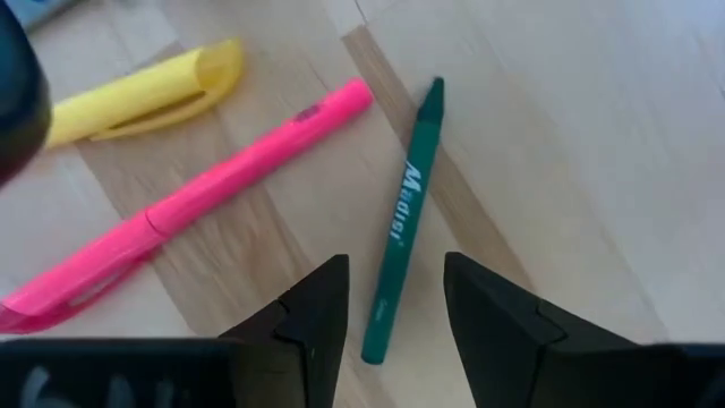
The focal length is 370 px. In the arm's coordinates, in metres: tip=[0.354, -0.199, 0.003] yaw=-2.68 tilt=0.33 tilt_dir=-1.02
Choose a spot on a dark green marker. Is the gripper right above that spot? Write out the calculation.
Dark green marker: at (402, 232)
Going straight down, the gripper lands at: (398, 269)
Error right in the image ≈ 0.001 m
Error up in the image ≈ 0.012 m
Image right, in the arm's axes = (cos(yaw), sin(yaw)) = (cos(-2.68), sin(-2.68)) = (-0.895, -0.445)
Image up, in the arm's axes = (-sin(yaw), cos(yaw)) = (0.445, -0.895)
Move = error right × image right + error up × image up = 0.001 × (-0.895, -0.445) + 0.012 × (0.445, -0.895) = (0.004, -0.011) m
New position = tip + move = (0.354, -0.199) + (0.004, -0.011) = (0.358, -0.210) m
Length of the move = √(0.004² + (-0.011)²) = 0.012 m
Lined up (within 0.02 m)? 0.012 < 0.02, so yes
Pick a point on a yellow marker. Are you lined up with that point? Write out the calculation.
Yellow marker: at (136, 96)
Going straight down, the gripper lands at: (398, 269)
Error right in the image ≈ -0.076 m
Error up in the image ≈ 0.051 m
Image right, in the arm's axes = (cos(yaw), sin(yaw)) = (cos(-2.68), sin(-2.68)) = (-0.895, -0.445)
Image up, in the arm's axes = (-sin(yaw), cos(yaw)) = (0.445, -0.895)
Move = error right × image right + error up × image up = -0.076 × (-0.895, -0.445) + 0.051 × (0.445, -0.895) = (0.091, -0.012) m
New position = tip + move = (0.354, -0.199) + (0.091, -0.012) = (0.445, -0.211) m
Length of the move = √(0.091² + (-0.012)²) = 0.092 m
Lined up (within 0.02 m)? 0.092 ≥ 0.02, so no
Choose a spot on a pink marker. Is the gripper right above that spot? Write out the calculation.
Pink marker: at (181, 204)
Going straight down, the gripper lands at: (398, 269)
Error right in the image ≈ -0.066 m
Error up in the image ≈ 0.020 m
Image right, in the arm's axes = (cos(yaw), sin(yaw)) = (cos(-2.68), sin(-2.68)) = (-0.895, -0.445)
Image up, in the arm's axes = (-sin(yaw), cos(yaw)) = (0.445, -0.895)
Move = error right × image right + error up × image up = -0.066 × (-0.895, -0.445) + 0.020 × (0.445, -0.895) = (0.068, 0.011) m
New position = tip + move = (0.354, -0.199) + (0.068, 0.011) = (0.422, -0.188) m
Length of the move = √(0.068² + 0.011²) = 0.069 m
Lined up (within 0.02 m)? 0.069 ≥ 0.02, so no
